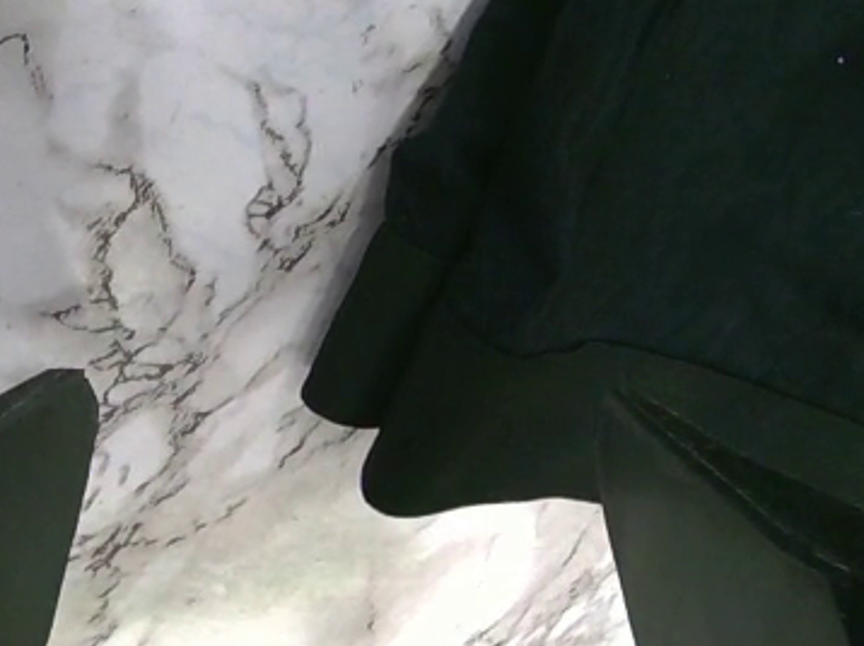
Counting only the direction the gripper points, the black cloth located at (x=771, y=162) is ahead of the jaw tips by 5.3 cm.
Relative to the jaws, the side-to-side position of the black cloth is 8.4 cm to the right.
